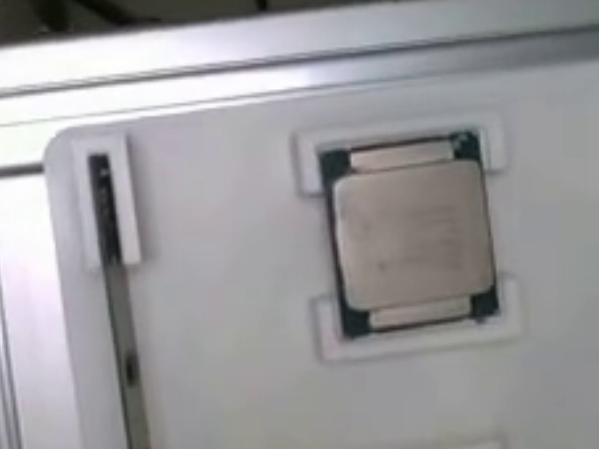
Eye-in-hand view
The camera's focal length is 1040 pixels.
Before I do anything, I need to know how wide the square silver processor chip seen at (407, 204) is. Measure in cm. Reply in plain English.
I'd put it at 4 cm.
